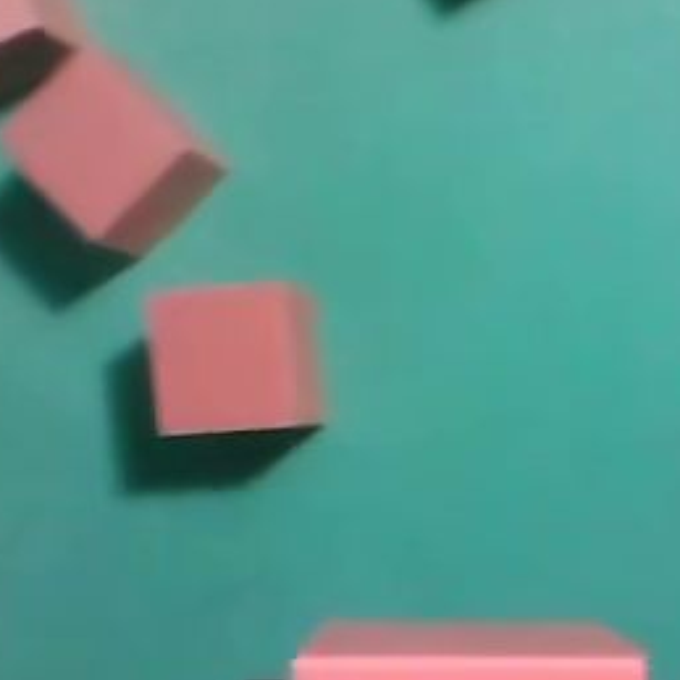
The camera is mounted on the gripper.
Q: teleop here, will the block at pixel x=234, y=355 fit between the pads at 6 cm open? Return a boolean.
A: True
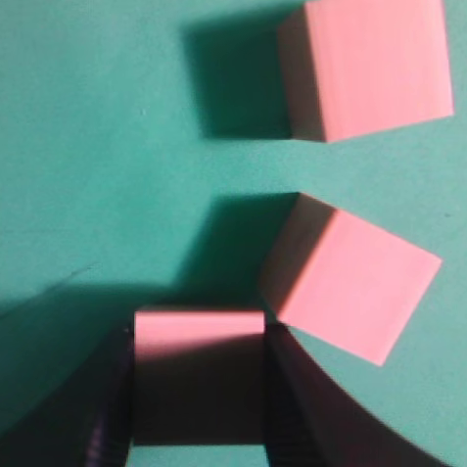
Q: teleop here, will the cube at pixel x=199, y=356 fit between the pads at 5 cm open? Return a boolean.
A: True
